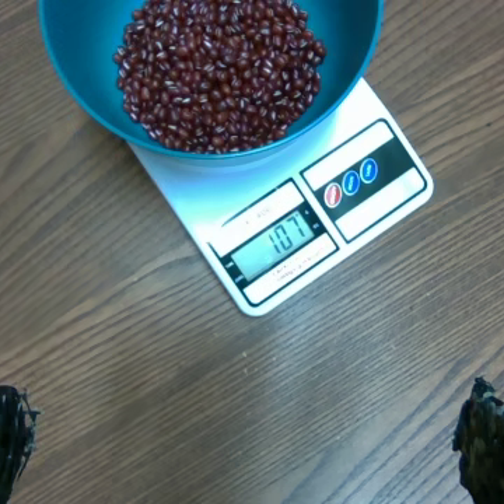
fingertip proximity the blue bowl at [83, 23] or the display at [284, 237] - the display
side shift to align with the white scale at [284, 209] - right by 2.4 cm
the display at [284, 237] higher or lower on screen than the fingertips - higher
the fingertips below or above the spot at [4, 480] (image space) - above
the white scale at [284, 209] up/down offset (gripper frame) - down by 3.0 cm
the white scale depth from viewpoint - 29.0 cm
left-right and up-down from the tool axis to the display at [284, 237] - right by 2.4 cm; down by 4.6 cm
